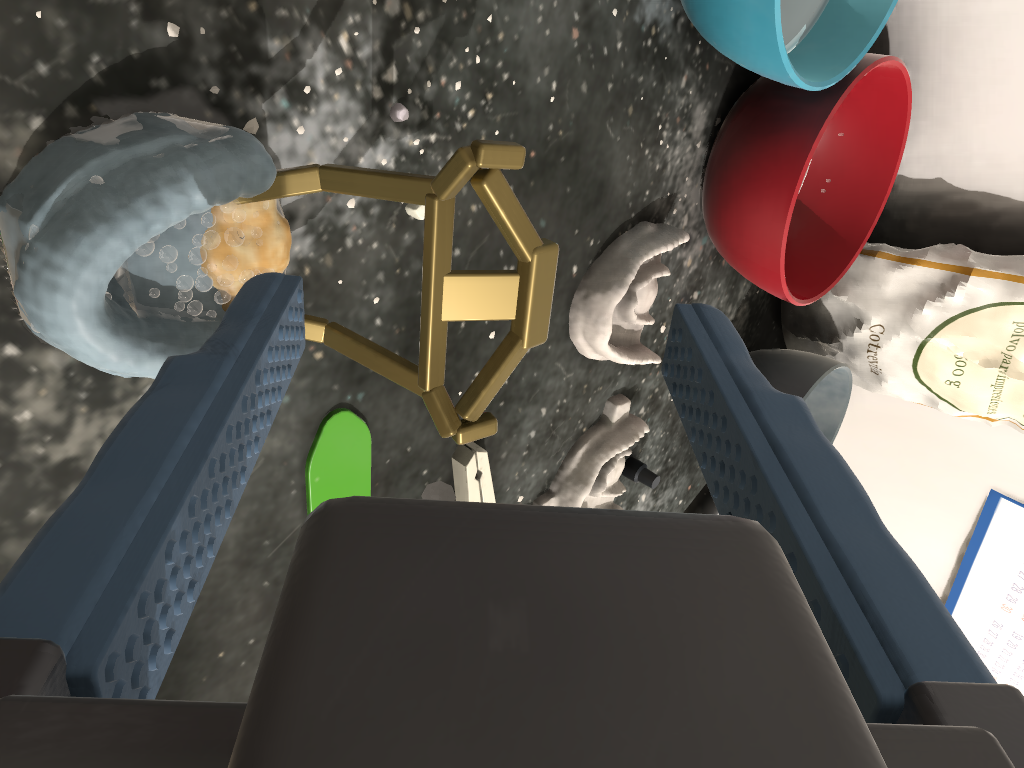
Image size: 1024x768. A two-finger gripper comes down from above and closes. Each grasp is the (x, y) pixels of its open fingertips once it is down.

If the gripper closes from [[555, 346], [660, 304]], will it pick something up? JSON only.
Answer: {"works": true}

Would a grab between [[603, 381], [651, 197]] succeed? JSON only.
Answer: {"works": true}

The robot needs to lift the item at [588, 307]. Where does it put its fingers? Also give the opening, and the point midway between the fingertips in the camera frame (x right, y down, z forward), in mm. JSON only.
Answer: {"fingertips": [[597, 372], [645, 211]], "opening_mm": 74, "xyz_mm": [47, -39, 339]}

